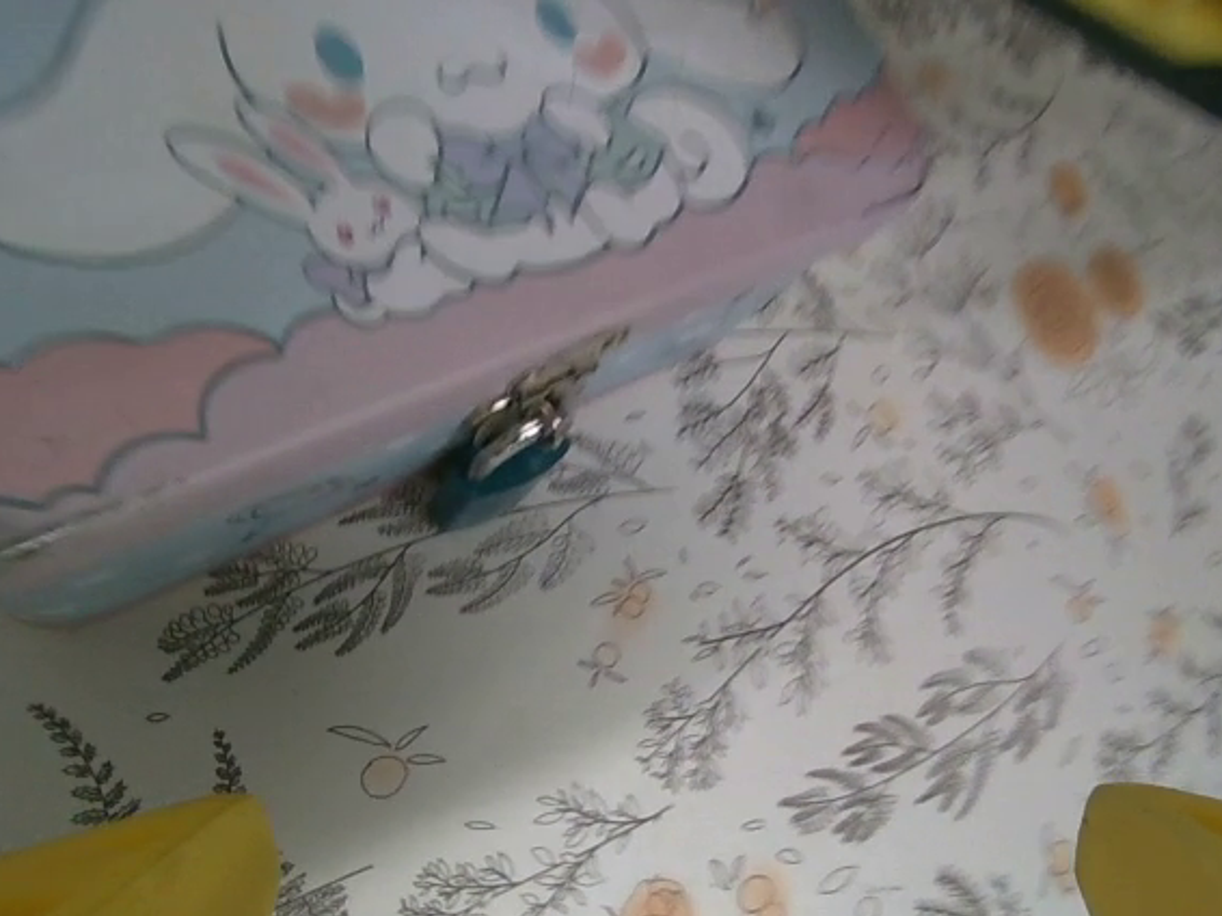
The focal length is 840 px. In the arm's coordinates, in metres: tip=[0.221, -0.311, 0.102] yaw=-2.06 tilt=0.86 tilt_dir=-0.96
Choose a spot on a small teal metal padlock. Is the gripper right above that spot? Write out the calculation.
Small teal metal padlock: pixel (506, 452)
Going straight down, the gripper lands at: (476, 804)
Gap right in the picture ≈ -0.008 m (as if seen from straight overhead; perspective puts the point's pixel right of the landing spot)
Gap up in the picture ≈ 0.059 m
Picture right, in the arm's axes = (cos(yaw), sin(yaw)) = (cos(-2.06), sin(-2.06)) = (-0.470, -0.883)
Picture up, in the arm's axes = (-sin(yaw), cos(yaw)) = (0.883, -0.470)
Move = gap right × picture right + gap up × picture up = -0.008 × (-0.470, -0.883) + 0.059 × (0.883, -0.470) = (0.056, -0.021) m
New position = tip + move = (0.221, -0.311) + (0.056, -0.021) = (0.277, -0.332) m
Length of the move = √(0.056² + (-0.021)²) = 0.060 m
Lined up (within 0.02 m)? 0.060 ≥ 0.02, so no
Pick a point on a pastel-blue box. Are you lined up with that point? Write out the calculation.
Pastel-blue box: pixel (225, 238)
Going straight down, the gripper lands at: (476, 804)
Gap right in the picture ≈ -0.053 m
Gap up in the picture ≈ 0.067 m
Picture right, in the arm's axes = (cos(yaw), sin(yaw)) = (cos(-2.06), sin(-2.06)) = (-0.470, -0.883)
Picture up, in the arm's axes = (-sin(yaw), cos(yaw)) = (0.883, -0.470)
Move = gap right × picture right + gap up × picture up = -0.053 × (-0.470, -0.883) + 0.067 × (0.883, -0.470) = (0.084, 0.015) m
New position = tip + move = (0.221, -0.311) + (0.084, 0.015) = (0.305, -0.296) m
Length of the move = √(0.084² + 0.015²) = 0.085 m
Lined up (within 0.02 m)? 0.085 ≥ 0.02, so no
